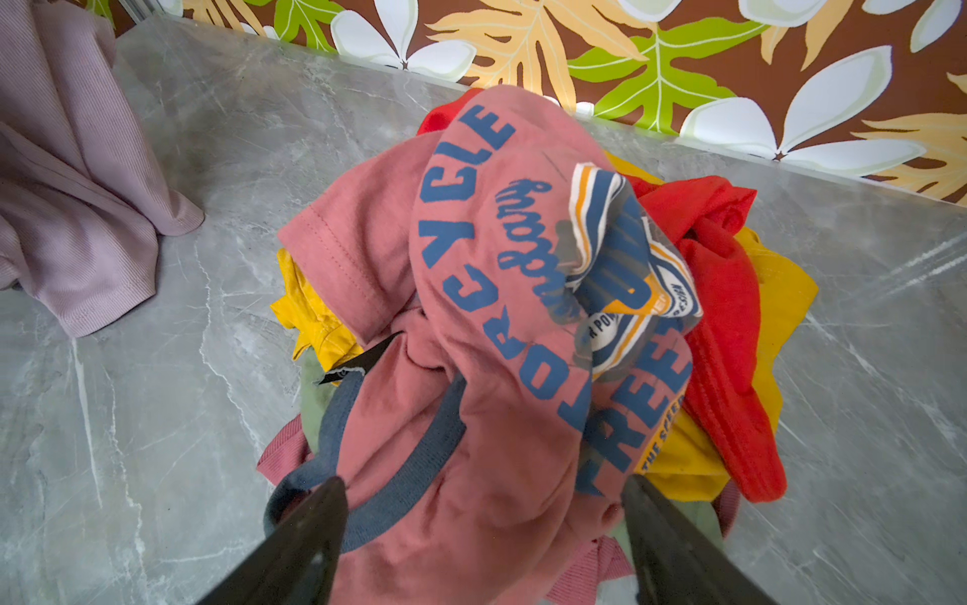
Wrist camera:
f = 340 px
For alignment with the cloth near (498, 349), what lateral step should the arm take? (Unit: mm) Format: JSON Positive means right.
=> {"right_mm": 9}
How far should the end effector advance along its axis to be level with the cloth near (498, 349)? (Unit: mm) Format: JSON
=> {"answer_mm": 69}
